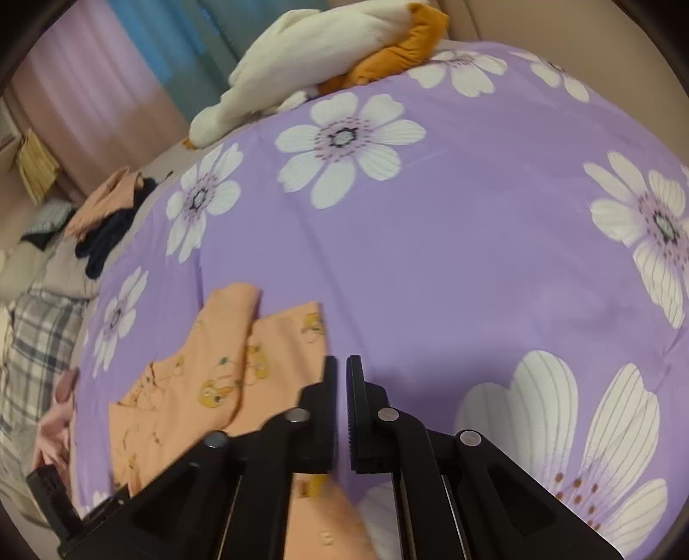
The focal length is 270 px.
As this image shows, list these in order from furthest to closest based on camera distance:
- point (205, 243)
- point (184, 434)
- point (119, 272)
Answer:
1. point (119, 272)
2. point (205, 243)
3. point (184, 434)

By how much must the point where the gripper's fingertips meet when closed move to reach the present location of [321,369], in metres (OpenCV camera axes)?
(-0.018, 0.017, 0.060)

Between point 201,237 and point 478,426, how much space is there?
1.450 ft

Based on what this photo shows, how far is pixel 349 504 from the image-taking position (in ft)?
0.43

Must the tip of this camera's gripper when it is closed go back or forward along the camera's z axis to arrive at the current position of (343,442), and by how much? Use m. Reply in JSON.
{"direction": "forward", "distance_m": 0.028}

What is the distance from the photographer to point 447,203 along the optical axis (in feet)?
0.78

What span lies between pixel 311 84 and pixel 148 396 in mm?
628

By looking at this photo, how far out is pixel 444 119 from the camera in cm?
31.5

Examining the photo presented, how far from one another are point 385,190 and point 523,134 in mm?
227

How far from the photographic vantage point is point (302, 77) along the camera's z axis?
1.322ft

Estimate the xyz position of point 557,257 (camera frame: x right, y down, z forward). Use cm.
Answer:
(17.5, -3.2, 16.5)

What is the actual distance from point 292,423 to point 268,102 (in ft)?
2.16

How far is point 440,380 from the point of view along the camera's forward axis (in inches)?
6.28

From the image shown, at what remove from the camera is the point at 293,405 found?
18.2 cm

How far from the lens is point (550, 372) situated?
0.13m

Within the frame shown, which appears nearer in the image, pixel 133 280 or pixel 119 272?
pixel 133 280

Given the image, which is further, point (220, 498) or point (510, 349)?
point (510, 349)

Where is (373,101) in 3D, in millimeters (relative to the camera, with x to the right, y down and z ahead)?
(50, -332, 365)

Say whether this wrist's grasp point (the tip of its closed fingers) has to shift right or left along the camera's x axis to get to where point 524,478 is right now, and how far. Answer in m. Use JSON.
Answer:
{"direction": "right", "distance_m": 0.047}

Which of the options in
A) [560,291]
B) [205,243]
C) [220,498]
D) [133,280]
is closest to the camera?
[220,498]

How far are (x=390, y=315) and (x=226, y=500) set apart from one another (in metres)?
0.17

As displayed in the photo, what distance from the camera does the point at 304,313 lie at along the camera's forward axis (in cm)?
22.6

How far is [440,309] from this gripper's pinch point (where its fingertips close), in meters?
0.09

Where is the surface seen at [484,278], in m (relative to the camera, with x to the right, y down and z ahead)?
(0.108, -0.014, 0.185)

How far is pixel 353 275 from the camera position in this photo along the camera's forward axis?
0.23 metres

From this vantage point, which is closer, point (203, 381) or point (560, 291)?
point (560, 291)

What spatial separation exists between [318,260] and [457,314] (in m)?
0.14
